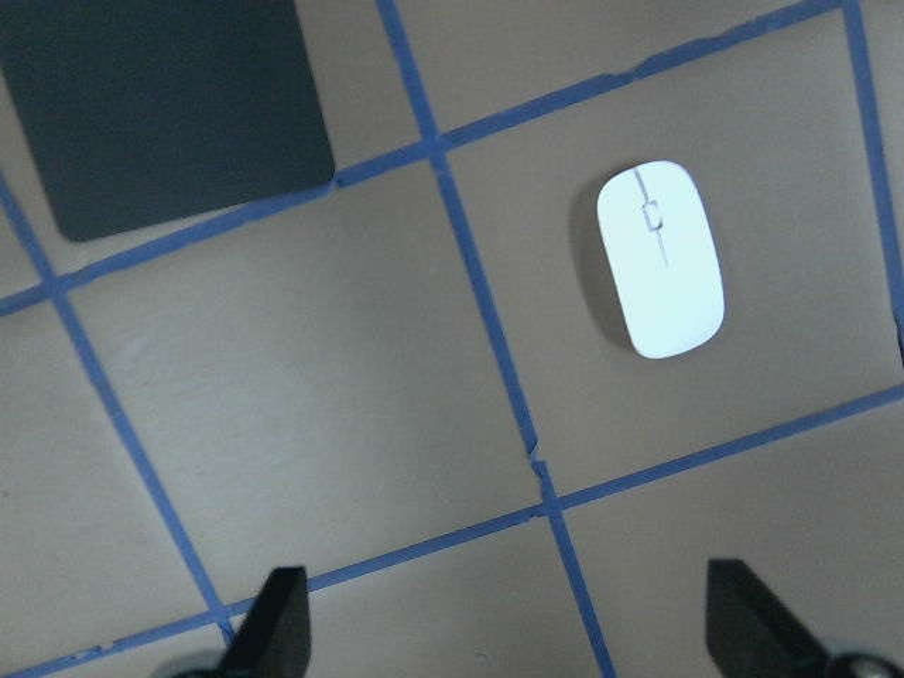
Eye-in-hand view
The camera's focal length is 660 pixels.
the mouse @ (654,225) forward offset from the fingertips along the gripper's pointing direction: 21.6 cm
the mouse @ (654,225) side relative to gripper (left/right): right
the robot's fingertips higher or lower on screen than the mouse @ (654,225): lower
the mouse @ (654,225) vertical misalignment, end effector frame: 9.7 cm up
